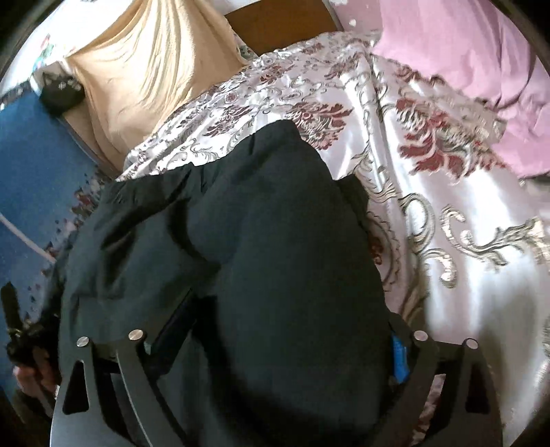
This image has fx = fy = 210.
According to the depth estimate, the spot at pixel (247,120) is 45.6 cm from the camera.
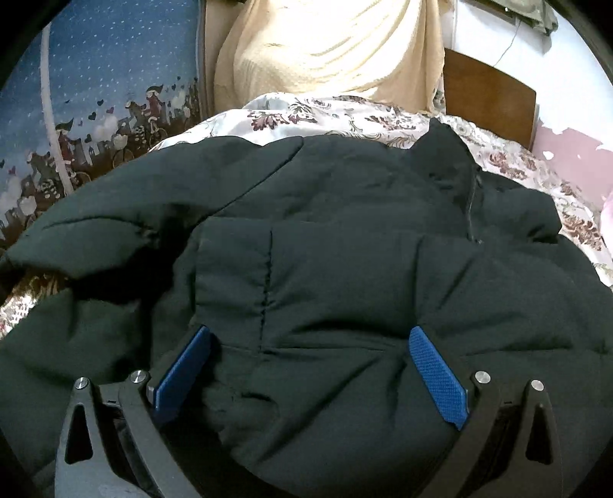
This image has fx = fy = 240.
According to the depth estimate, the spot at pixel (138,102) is 50.9 cm from the camera.
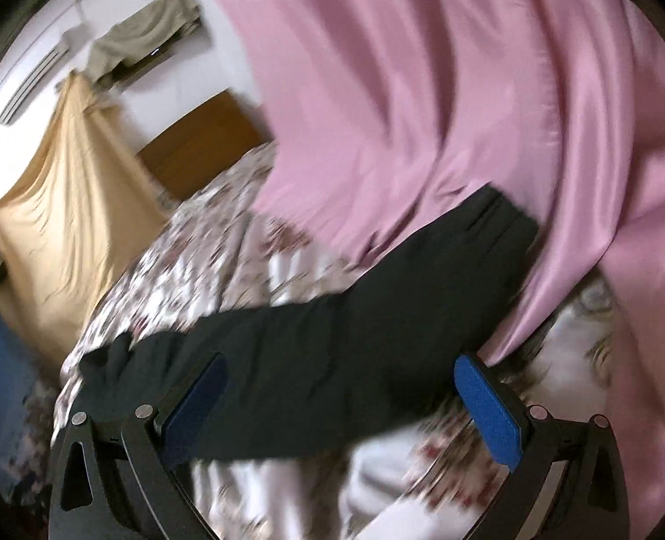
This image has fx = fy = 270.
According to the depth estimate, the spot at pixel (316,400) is 20.2 cm from the camera.
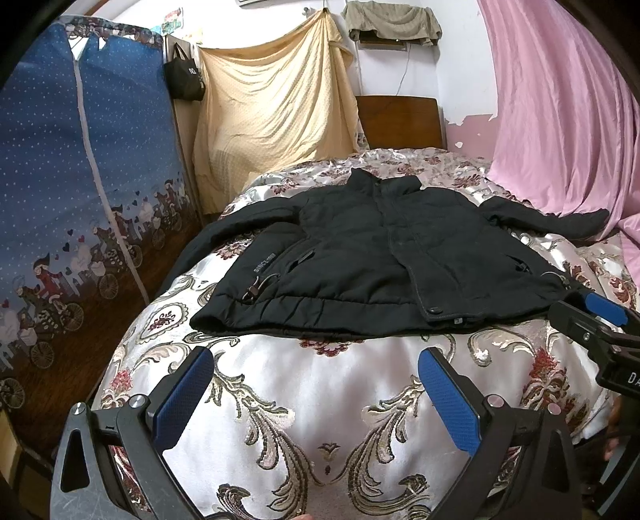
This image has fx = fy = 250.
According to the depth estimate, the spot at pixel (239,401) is 14.3 cm from the camera.
